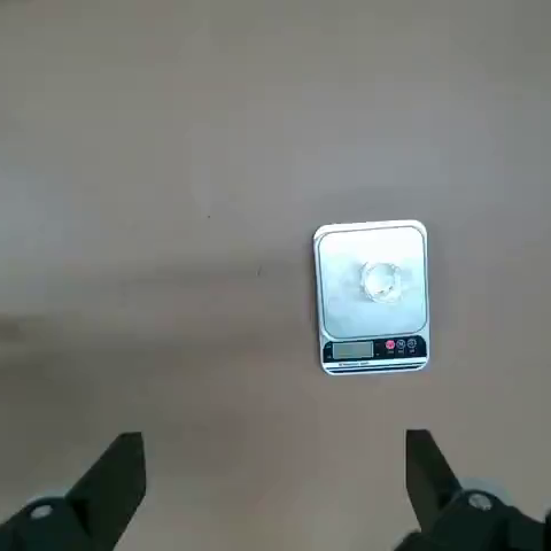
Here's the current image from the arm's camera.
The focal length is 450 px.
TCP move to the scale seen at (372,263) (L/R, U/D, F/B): 9.5 cm to the right; 2.4 cm up; 41.9 cm forward
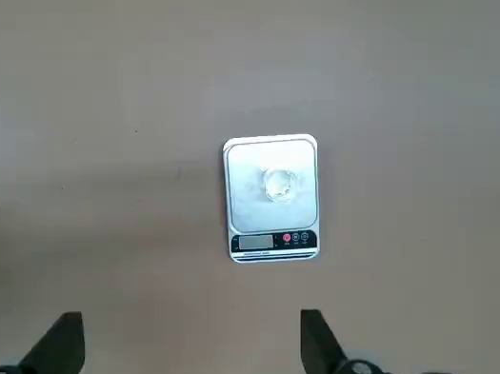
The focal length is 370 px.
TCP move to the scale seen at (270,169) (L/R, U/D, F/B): 9.1 cm to the right; 2.7 cm up; 41.8 cm forward
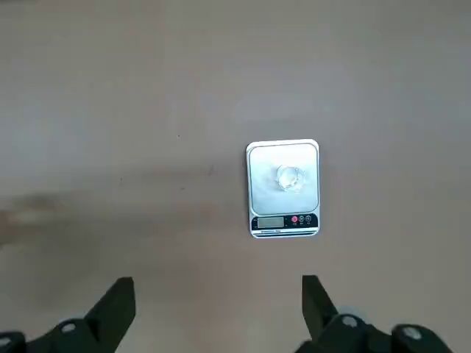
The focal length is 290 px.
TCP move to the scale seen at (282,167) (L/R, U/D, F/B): 9.8 cm to the right; 2.7 cm up; 41.7 cm forward
